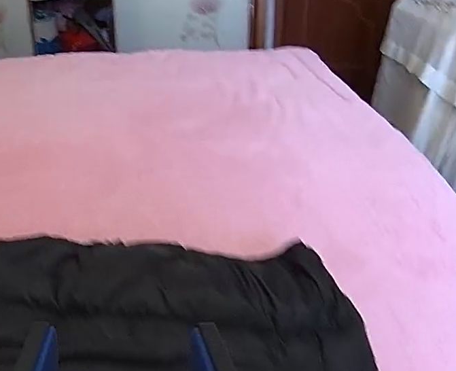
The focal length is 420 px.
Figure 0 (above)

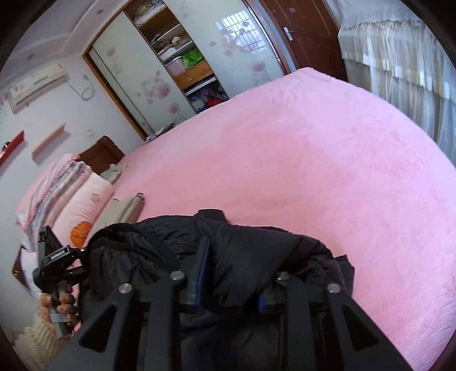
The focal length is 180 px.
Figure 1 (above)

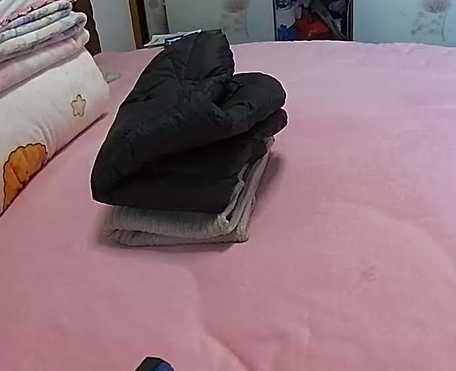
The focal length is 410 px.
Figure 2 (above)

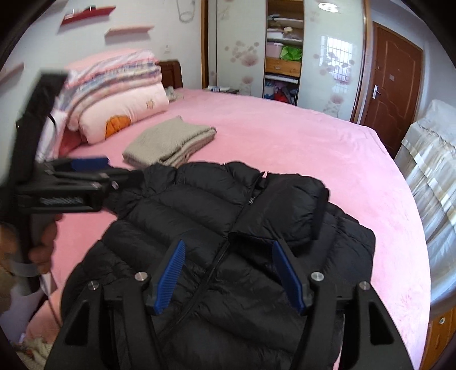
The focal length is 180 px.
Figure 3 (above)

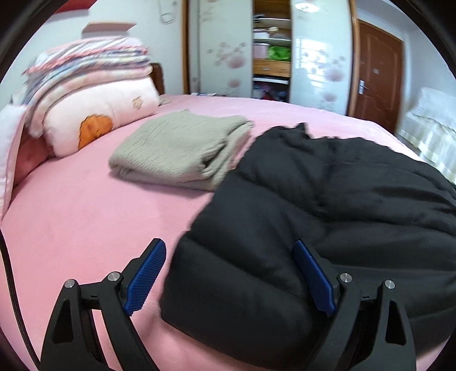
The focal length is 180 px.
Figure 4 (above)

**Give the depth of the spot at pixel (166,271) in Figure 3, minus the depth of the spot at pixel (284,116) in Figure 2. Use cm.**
-63.4cm

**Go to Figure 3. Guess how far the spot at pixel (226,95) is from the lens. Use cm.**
151.2cm

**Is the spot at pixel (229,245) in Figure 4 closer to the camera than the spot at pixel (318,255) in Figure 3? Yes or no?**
yes

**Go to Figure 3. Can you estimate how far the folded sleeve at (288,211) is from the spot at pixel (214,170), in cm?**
23.6cm

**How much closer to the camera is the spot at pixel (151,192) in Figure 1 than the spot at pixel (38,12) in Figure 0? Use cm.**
134.5cm

